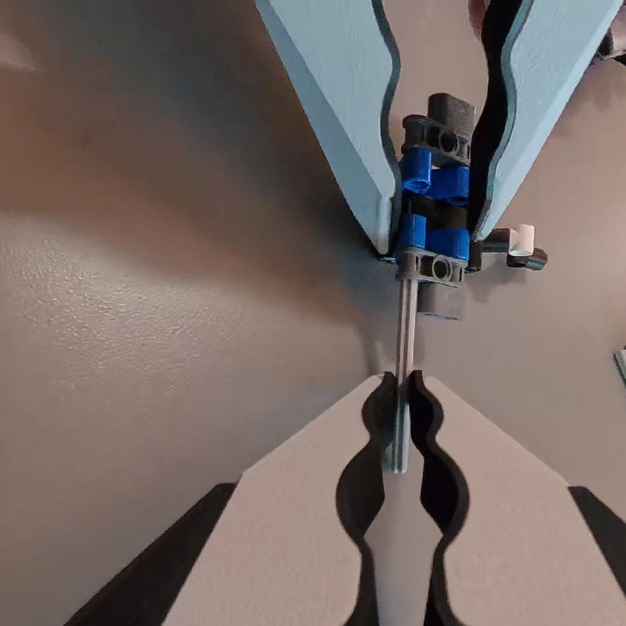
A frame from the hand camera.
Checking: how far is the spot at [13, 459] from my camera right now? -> The camera's distance to the spot at [13, 459] comes out to 109 mm.
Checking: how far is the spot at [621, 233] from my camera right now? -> The camera's distance to the spot at [621, 233] comes out to 245 mm.
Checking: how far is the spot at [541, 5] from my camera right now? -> The camera's distance to the spot at [541, 5] comes out to 113 mm.
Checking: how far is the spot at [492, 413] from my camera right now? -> The camera's distance to the spot at [492, 413] comes out to 172 mm.
